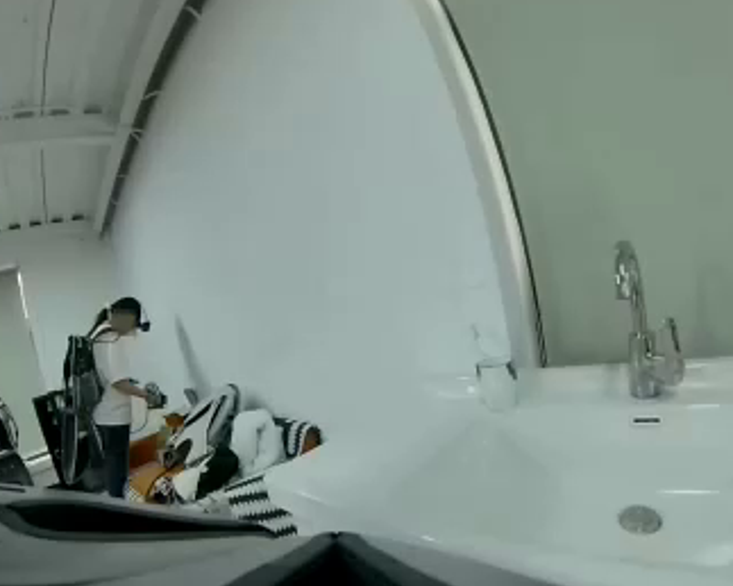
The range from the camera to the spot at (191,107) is 5 ft.
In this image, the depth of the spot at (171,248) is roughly 6 ft.
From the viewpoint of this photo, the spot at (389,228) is 3 ft away.
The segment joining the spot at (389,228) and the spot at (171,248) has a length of 5 ft.
